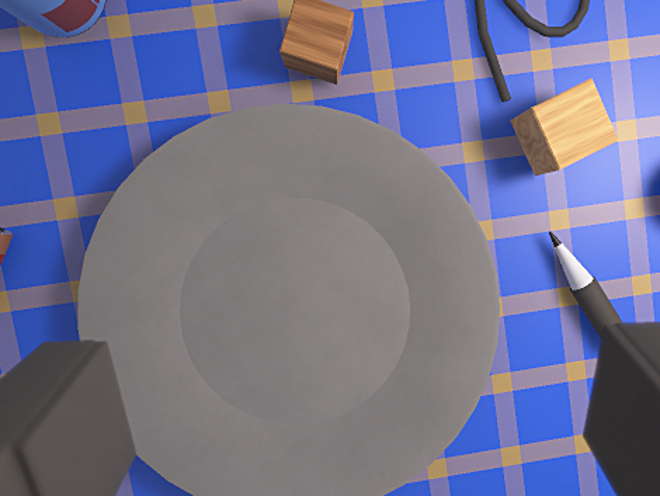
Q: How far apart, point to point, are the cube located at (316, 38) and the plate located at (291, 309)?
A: 158 millimetres
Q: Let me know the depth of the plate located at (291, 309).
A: 333 millimetres
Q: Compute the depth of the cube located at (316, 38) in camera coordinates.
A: 296 millimetres
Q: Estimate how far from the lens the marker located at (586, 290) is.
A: 316 millimetres
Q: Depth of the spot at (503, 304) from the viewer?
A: 334 millimetres
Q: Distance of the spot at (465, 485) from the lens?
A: 340 millimetres
